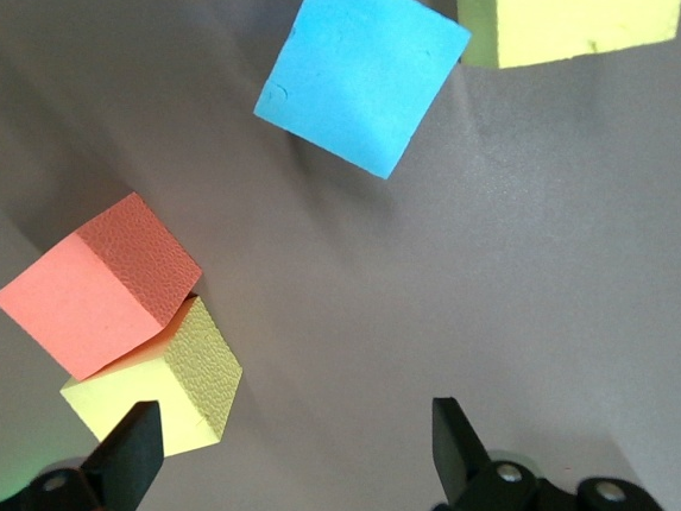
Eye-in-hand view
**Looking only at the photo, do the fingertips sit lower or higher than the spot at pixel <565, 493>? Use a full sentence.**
The fingertips are higher in the photo.

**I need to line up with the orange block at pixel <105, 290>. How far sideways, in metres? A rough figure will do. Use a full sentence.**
The lateral offset of the orange block at pixel <105, 290> from the gripper fingertips is 0.09 metres left.

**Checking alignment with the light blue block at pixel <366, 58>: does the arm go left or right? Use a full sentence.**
The light blue block at pixel <366, 58> lies to the gripper's right.

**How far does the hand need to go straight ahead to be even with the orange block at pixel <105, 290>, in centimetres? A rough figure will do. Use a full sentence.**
Looking down the gripper's axis, the fingertips are behind the orange block at pixel <105, 290> by 5 centimetres.

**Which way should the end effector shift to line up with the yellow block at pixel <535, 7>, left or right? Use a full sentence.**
Compared with the jaws, the yellow block at pixel <535, 7> is off to the right.

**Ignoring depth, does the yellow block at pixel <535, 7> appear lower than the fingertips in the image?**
No.

